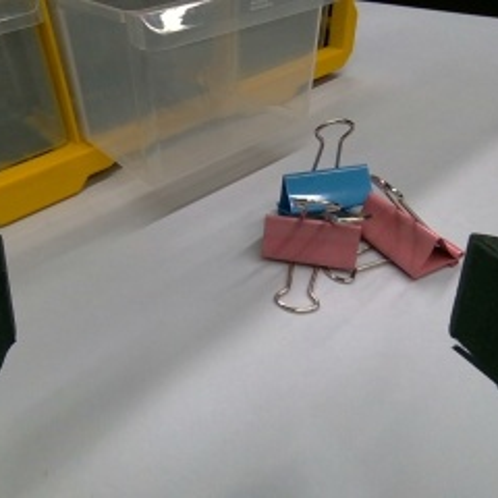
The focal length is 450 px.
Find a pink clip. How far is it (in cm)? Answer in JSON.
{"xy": [316, 243], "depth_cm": 19.9}
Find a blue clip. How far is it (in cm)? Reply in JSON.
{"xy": [316, 191], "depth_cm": 21.6}
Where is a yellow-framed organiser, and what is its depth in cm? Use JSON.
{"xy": [15, 191], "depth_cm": 24.2}
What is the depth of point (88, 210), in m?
0.254
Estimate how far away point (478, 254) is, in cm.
7.5
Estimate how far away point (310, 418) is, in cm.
14.8
